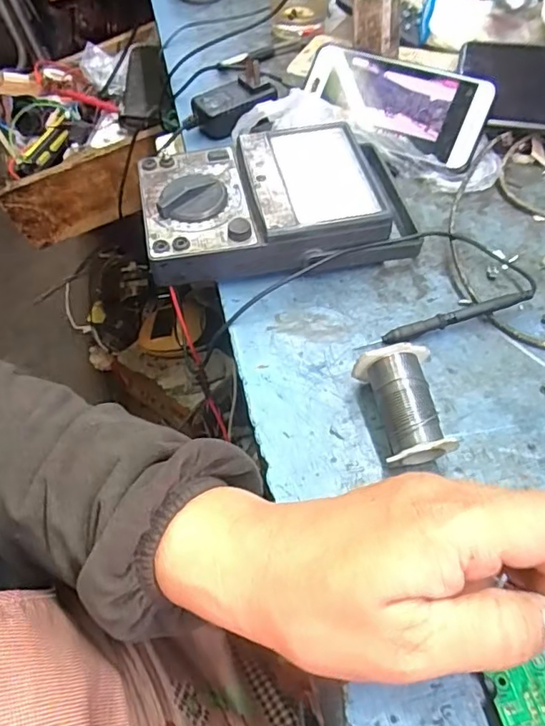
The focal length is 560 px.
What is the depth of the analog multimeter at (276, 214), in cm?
41.2
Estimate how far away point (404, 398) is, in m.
0.30
